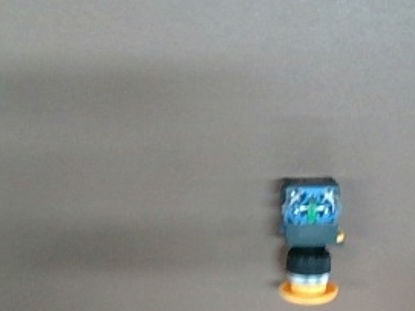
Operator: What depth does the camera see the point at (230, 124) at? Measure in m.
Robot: Looks like 0.376 m.
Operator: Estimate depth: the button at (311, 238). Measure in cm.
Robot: It's about 36.4 cm away.
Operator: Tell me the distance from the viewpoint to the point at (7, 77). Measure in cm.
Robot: Approximately 37.5 cm.
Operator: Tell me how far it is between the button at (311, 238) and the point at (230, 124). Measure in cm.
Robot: roughly 8.7 cm
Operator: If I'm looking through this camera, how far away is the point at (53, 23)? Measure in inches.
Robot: Close to 14.5 in.
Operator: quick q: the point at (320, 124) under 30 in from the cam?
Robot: yes
